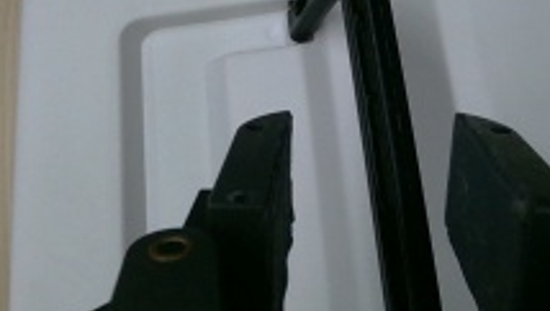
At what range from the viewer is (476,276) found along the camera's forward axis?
0.285 ft

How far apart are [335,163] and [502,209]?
8.1 centimetres

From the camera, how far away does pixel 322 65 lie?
162 millimetres

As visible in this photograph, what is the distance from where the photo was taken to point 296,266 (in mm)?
152

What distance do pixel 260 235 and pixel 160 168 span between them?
9.9cm

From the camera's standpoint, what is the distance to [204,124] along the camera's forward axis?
168mm

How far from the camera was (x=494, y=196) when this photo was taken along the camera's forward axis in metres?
0.079

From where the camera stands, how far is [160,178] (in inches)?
6.60

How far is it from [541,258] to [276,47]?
0.112 meters

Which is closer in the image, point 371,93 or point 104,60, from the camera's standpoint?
point 371,93

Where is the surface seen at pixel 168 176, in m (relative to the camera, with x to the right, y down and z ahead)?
(-0.031, 0.006, 0.167)

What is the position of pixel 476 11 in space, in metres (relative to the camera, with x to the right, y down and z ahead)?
(0.060, -0.043, 0.159)

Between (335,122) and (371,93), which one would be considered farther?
(335,122)

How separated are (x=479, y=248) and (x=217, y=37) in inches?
4.44

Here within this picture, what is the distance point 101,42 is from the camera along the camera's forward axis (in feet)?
0.575

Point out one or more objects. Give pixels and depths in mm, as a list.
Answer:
- raised handle [386, 127]: 114 mm

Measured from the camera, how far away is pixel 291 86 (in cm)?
16.3

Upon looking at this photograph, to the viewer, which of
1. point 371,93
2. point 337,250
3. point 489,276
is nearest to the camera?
point 489,276
